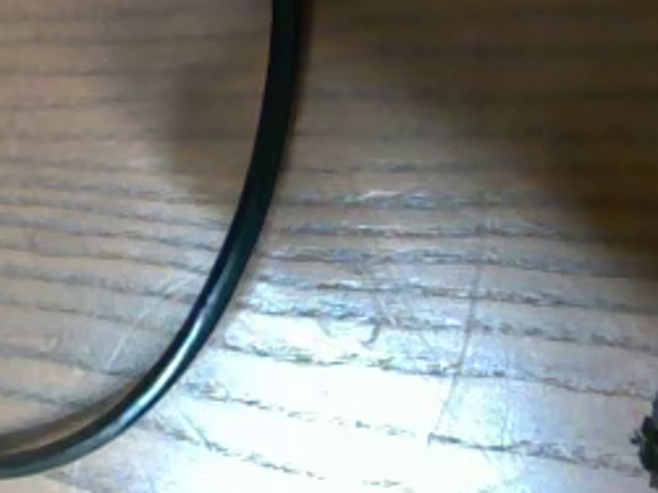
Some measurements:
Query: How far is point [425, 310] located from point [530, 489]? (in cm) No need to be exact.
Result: The distance is about 3 cm.
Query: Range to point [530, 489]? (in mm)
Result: Roughly 139 mm.
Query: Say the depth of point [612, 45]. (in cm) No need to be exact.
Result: I'd estimate 12 cm.
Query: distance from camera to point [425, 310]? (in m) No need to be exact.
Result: Around 0.14 m.
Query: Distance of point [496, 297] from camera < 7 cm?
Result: no
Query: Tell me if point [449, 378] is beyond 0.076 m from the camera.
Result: yes
